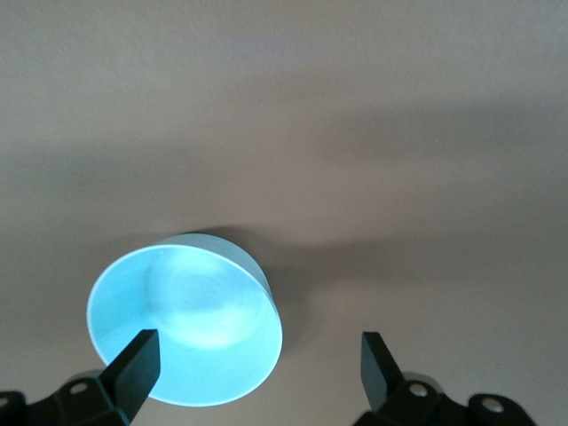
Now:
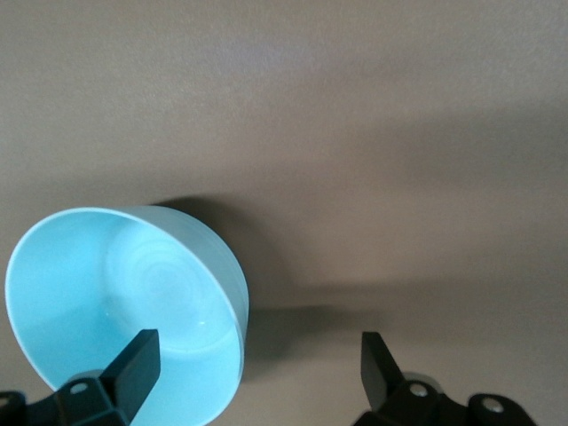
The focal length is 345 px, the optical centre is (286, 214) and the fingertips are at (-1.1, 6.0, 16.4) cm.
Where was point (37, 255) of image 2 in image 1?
[105, 289]
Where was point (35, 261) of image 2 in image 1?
[104, 294]
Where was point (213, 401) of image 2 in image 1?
[251, 376]
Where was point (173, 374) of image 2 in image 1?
[212, 359]
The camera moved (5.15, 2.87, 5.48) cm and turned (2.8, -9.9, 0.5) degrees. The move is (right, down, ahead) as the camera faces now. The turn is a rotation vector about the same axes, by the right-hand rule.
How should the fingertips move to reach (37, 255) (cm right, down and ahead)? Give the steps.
In image 1: (105, 289)
Lens distortion: small
Corrected for the turn = (105, 289) rotated by (-2.8, 9.9, -0.5) degrees = (174, 302)
Shift in x = 174 − 37 = 137 px
Pixels from centre = 174 − 286 = -112 px
Depth = (focal length × move right − pixels from centre × move ahead) / shift = (345 × 5.15 − (-112) × 5.48) / 137 = (1776.75 − (-613.76)) / 137 = 2390.51 / 137 = 17.4 cm
Right of the camera = (x − centre x) × depth / focal length = (37 − 286) × 17.4 / 345 = -12.6 cm
Down from the camera = (y − centre y) × depth / focal length = (255 − 214) × 17.4 / 345 = 2.1 cm
From the fingertips = (right, down, depth) − fingertips = (-12.6, 2.1, 17.4) − (-1.1, 6.0, 16.4) = (-11.5, -3.9, 1.0) cm
Is that point where the fingertips would close? no
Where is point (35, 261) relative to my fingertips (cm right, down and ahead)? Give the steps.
In image 1: (104, 294)
Lens distortion: small
Corrected for the turn = (104, 294) rotated by (-2.8, 9.9, -0.5) degrees = (174, 307)
Shift in x = 174 − 35 = 139 px
Pixels from centre = 174 − 286 = -112 px
Depth = (focal length × move right − pixels from centre × move ahead) / shift = (345 × 5.15 − (-112) × 5.48) / 139 = (1776.75 − (-613.76)) / 139 = 2390.51 / 139 = 17.2 cm
Right of the camera ≈ -12.7 cm
Down from the camera ≈ 2.4 cm
From the fingertips = (right, down, depth) − fingertips = (-12.7, 2.4, 17.2) − (-1.1, 6.0, 16.4) = (-11.6, -3.6, 0.8) cm
Is that point where the fingertips would close? no
